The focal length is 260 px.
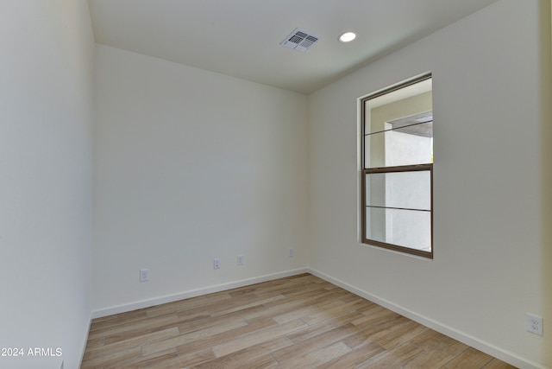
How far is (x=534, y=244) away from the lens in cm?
177

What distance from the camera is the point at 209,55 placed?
9.17ft

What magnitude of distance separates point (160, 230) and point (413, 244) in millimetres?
2670

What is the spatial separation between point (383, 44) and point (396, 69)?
0.30 meters

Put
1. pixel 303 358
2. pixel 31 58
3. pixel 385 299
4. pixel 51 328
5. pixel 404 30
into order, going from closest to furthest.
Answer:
pixel 31 58
pixel 51 328
pixel 303 358
pixel 404 30
pixel 385 299

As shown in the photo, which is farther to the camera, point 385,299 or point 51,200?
point 385,299

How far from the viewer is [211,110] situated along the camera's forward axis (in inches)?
125

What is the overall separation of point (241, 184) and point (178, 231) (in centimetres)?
96

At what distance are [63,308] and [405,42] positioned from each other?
3.34m

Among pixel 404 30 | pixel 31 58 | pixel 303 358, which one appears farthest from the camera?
pixel 404 30

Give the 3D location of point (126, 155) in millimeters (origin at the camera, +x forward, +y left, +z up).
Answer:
(2678, 1549, 304)

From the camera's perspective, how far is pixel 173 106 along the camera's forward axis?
2934mm

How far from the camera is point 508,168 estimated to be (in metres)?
1.89

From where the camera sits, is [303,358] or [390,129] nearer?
[303,358]

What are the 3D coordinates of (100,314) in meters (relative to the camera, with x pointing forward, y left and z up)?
(2.53, 1.72, -1.26)

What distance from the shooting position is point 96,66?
2553 mm

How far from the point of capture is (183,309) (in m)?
2.70

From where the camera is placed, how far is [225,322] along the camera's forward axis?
8.05ft

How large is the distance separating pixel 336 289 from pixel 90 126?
3204mm

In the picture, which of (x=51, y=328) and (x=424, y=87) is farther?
(x=424, y=87)

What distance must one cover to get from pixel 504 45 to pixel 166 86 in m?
3.09

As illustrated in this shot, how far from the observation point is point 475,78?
6.84ft

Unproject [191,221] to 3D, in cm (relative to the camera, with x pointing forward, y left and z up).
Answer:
(302, 98, -43)
